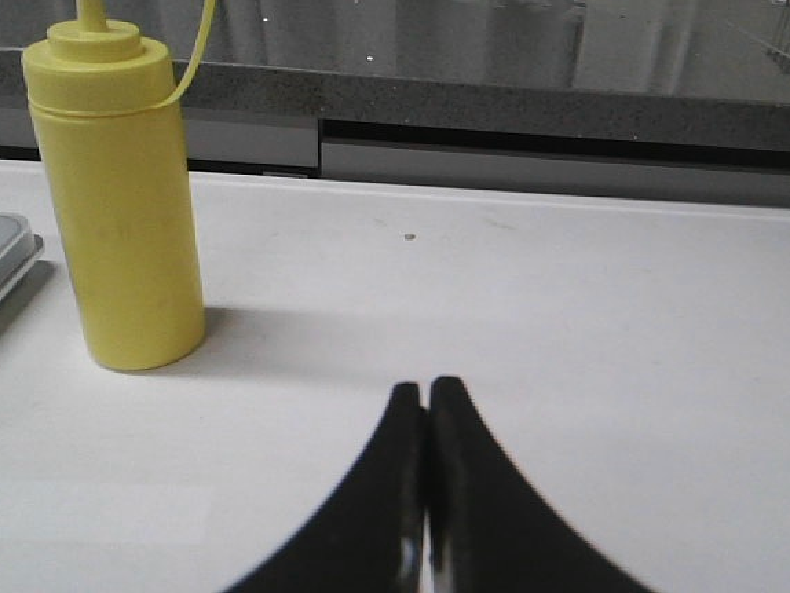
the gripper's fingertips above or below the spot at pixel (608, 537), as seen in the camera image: above
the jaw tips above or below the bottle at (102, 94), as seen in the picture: below
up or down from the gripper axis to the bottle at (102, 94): up
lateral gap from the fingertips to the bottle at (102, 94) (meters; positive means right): -0.142
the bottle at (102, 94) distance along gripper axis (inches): 7.7
